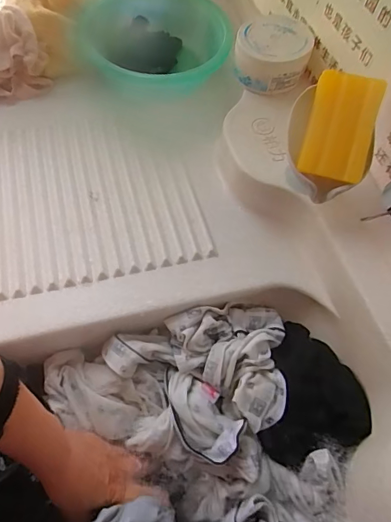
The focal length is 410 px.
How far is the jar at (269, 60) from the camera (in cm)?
54.8
